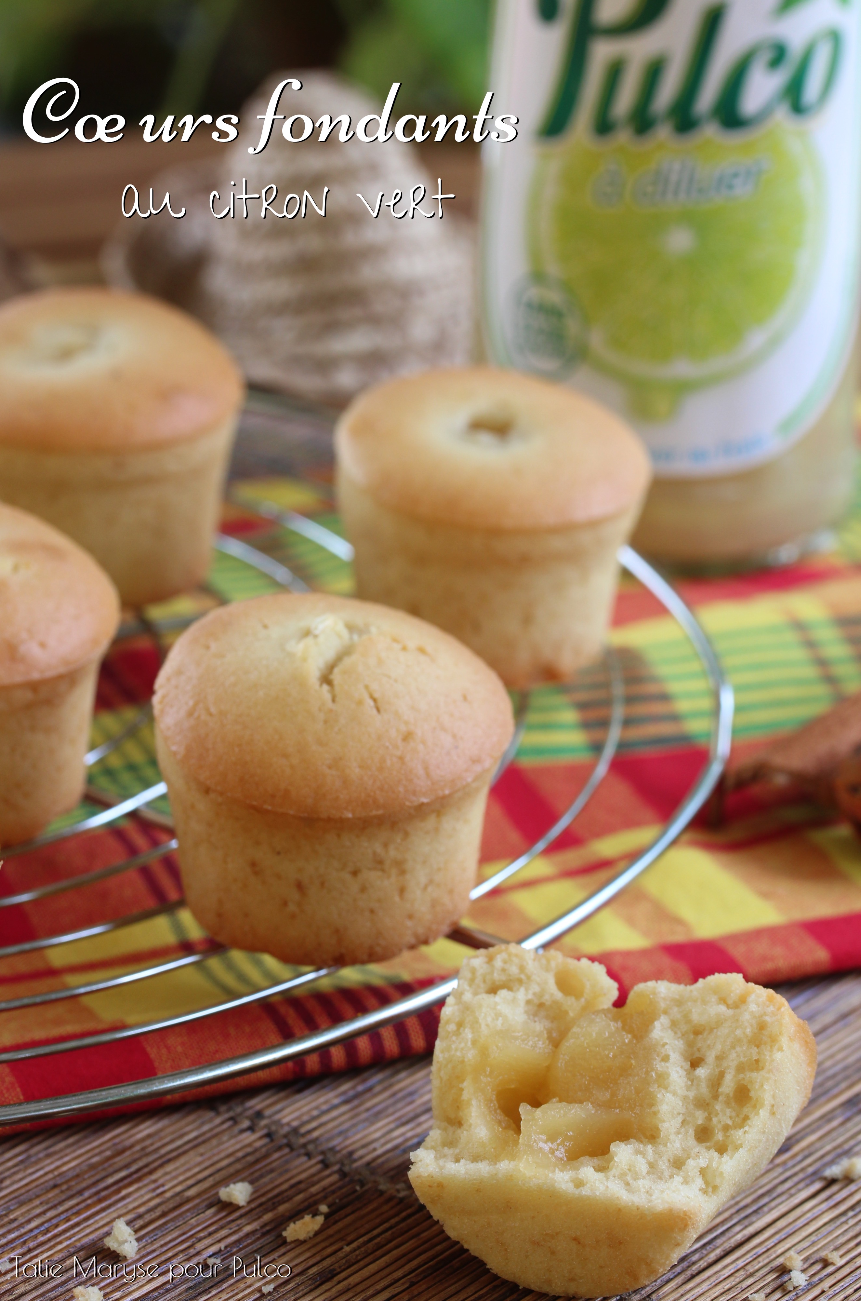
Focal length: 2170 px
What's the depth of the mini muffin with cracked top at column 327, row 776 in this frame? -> 327 millimetres
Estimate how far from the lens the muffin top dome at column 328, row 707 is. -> 333 millimetres
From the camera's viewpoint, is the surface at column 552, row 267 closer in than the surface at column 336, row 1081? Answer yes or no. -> No
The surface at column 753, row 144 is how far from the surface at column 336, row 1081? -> 209 millimetres
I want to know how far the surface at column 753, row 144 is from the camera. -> 433 millimetres
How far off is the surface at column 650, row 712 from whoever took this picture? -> 421 millimetres
